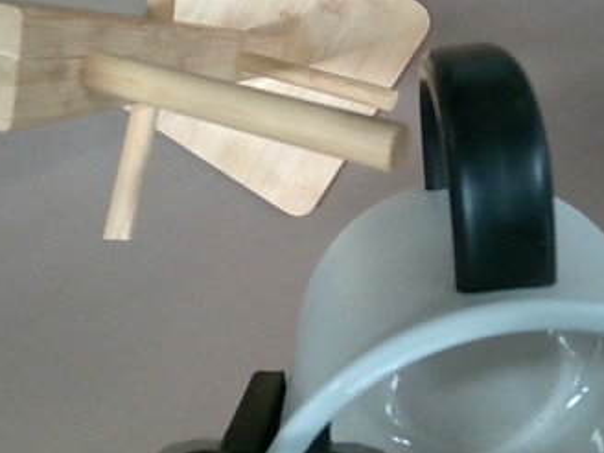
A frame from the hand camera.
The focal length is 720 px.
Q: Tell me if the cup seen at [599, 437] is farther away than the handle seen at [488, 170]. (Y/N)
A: Y
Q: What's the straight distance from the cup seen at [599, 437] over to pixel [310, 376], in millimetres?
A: Looks like 95mm.
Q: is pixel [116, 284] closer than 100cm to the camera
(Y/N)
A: Y
